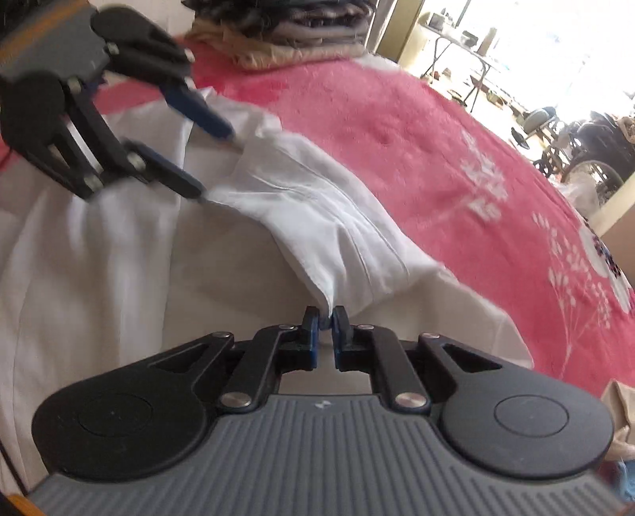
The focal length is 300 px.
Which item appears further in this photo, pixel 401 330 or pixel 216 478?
pixel 401 330

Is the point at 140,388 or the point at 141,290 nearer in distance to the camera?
the point at 140,388

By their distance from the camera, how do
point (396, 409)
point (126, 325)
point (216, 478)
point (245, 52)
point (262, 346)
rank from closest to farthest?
1. point (216, 478)
2. point (396, 409)
3. point (262, 346)
4. point (126, 325)
5. point (245, 52)

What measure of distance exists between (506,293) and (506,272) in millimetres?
30

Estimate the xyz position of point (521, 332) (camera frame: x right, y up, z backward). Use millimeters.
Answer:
(195, -76, -237)

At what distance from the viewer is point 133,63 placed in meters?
0.130

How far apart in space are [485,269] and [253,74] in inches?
15.36

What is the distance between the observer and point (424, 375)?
3.21 inches

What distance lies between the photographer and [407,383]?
0.066 m

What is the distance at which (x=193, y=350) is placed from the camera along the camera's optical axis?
8.0cm

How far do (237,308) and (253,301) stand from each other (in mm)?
11

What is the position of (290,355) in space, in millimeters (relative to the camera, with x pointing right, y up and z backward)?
(-11, -33, -95)

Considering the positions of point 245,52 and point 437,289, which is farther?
point 245,52

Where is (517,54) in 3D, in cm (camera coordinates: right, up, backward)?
(181.4, 188.4, -183.6)

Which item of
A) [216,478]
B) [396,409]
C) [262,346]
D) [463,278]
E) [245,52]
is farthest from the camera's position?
[245,52]

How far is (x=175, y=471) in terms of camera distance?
36 mm

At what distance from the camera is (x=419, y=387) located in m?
0.064

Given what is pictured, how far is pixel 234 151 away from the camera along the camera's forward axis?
24.6cm

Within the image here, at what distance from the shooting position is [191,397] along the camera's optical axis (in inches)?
2.21

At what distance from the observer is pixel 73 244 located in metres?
0.169

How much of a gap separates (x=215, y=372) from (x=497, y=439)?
0.235ft

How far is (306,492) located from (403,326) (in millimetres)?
157

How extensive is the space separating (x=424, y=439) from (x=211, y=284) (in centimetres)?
16.0
